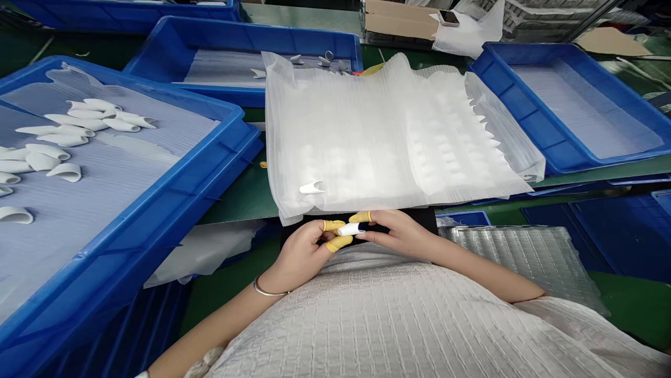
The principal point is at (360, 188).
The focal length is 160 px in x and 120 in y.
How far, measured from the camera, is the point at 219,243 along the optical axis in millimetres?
691

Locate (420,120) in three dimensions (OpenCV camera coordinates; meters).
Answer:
(0.127, -0.191, 0.344)

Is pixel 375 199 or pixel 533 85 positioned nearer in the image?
pixel 375 199

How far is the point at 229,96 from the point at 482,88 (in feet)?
2.041

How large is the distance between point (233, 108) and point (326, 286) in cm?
39.7

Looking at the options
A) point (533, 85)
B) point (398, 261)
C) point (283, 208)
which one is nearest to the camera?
point (283, 208)

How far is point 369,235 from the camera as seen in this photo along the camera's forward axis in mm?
243

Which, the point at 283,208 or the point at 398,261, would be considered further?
the point at 398,261

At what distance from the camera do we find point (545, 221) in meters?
1.302

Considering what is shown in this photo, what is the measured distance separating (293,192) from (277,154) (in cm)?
8.6

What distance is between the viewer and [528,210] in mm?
1314

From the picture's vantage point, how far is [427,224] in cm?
42.8

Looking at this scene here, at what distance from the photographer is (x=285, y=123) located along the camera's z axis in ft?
0.944

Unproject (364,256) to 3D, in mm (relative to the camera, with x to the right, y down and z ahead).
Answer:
(8, 165, 303)

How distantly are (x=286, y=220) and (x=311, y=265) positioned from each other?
0.111 metres

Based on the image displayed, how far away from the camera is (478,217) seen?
0.963 meters

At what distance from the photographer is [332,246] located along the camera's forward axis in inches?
8.99

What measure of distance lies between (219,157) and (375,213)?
313 millimetres

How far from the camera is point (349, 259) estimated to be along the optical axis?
0.301m

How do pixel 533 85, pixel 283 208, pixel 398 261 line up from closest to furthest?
pixel 283 208 < pixel 398 261 < pixel 533 85

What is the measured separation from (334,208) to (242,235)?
2.205 ft

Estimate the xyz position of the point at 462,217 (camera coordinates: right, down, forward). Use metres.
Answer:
(0.637, 0.234, 1.011)
